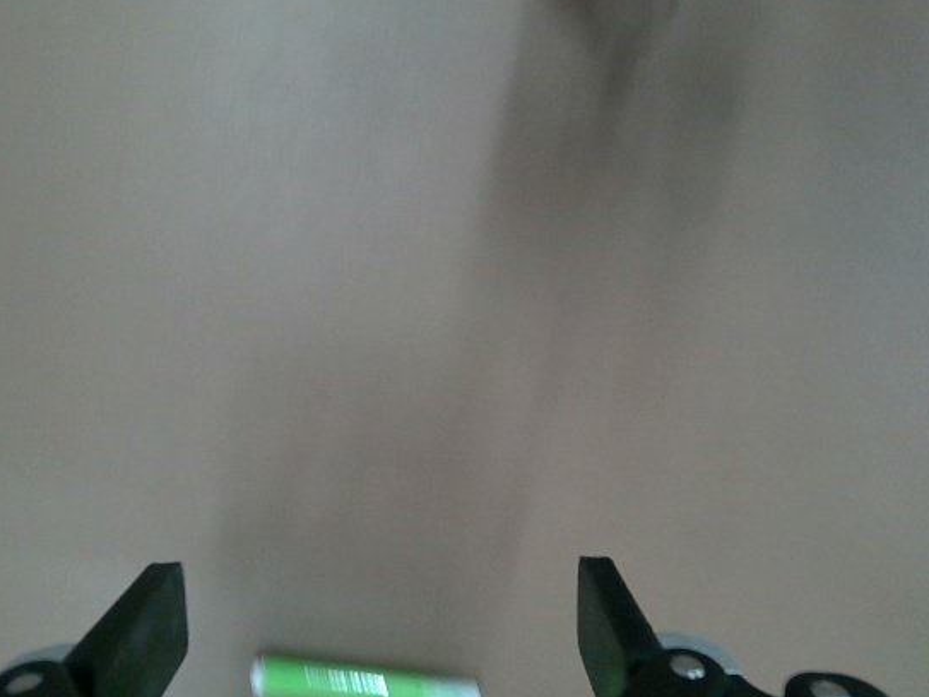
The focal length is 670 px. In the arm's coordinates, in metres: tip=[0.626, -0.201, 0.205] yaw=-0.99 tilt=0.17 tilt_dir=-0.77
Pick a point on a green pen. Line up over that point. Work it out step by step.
Green pen: pixel (281, 680)
Where the gripper would land: (346, 412)
Offset right in the picture: about -0.039 m
Offset up in the picture: about -0.148 m
Picture right, in the arm's axes = (cos(yaw), sin(yaw)) = (cos(-0.99), sin(-0.99)) = (0.549, -0.836)
Picture up, in the arm's axes = (-sin(yaw), cos(yaw)) = (0.836, 0.549)
Move = offset right * picture right + offset up * picture up = -0.039 * (0.549, -0.836) + (-0.148) * (0.836, 0.549) = (-0.145, -0.049) m
Target = tip + move = (0.626, -0.201) + (-0.145, -0.049) = (0.481, -0.250) m
Length of the move = sqrt((-0.145)^2 + (-0.049)^2) = 0.153 m
Lined up before moving (within 0.02 m)? 0.153 >= 0.02, so no
